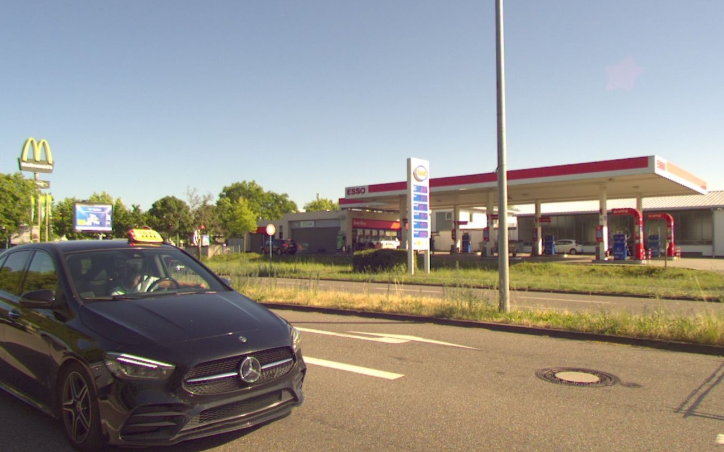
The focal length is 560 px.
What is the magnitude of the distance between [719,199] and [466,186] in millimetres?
29118

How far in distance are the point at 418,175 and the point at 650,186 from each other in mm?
18277

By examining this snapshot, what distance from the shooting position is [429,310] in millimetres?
10264

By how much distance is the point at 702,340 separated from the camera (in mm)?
7500

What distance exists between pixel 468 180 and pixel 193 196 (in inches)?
898

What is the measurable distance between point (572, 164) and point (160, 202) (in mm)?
55037

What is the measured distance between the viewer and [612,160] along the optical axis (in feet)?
107

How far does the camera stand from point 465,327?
9.46 metres

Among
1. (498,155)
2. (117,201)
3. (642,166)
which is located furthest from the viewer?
(117,201)

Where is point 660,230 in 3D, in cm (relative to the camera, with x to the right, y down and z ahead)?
(2220, 34, 4194)

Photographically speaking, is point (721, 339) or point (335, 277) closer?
point (721, 339)

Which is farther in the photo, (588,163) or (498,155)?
(588,163)

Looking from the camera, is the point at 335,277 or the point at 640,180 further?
the point at 640,180

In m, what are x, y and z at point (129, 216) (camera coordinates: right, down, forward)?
(-28.78, -1.10, 68.27)

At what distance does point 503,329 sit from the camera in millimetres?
9049

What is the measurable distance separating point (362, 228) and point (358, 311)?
150 ft

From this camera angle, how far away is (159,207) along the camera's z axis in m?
71.9

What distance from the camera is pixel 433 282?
2551cm

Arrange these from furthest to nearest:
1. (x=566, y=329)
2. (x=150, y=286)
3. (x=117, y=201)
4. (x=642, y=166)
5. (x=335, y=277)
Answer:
1. (x=117, y=201)
2. (x=642, y=166)
3. (x=335, y=277)
4. (x=566, y=329)
5. (x=150, y=286)

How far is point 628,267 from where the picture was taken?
29.2 m

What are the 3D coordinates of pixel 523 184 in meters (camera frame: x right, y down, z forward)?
(10.38, -2.57, 36.01)

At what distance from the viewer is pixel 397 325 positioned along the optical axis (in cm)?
979

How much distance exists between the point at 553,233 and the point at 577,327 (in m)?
40.6
